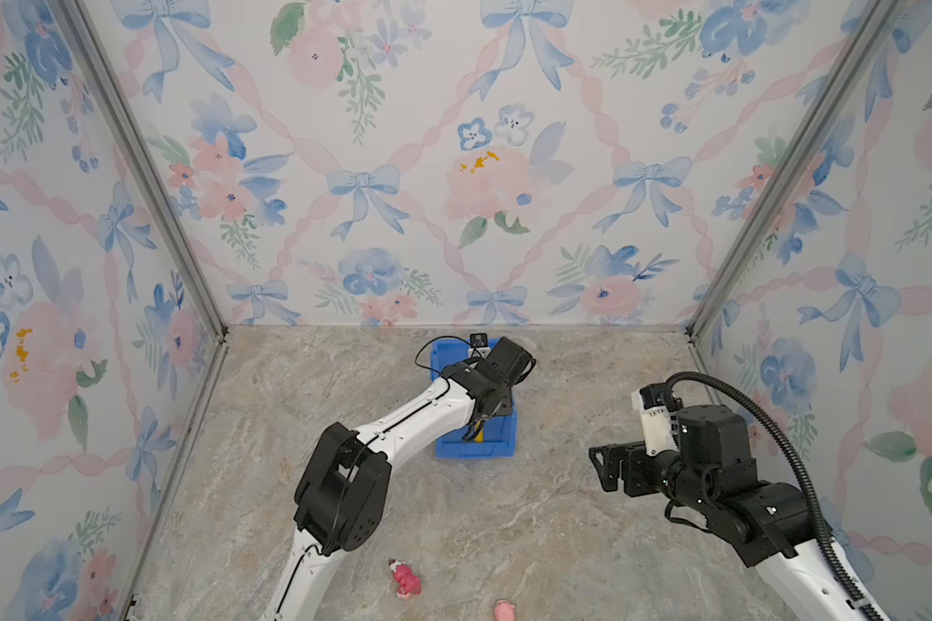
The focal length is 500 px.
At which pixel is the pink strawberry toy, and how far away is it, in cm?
(406, 583), 81.8 cm
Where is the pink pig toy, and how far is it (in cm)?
(505, 611), 80.8 cm
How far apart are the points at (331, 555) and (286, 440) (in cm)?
49.0
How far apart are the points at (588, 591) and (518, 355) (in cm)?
42.9
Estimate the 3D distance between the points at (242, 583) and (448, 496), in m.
0.390
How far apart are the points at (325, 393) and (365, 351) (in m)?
0.146
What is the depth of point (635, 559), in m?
0.879
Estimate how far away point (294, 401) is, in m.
1.090
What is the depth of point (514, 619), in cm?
80.2
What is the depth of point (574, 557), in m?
0.884
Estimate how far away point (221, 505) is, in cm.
94.1
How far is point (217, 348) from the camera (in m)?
1.248
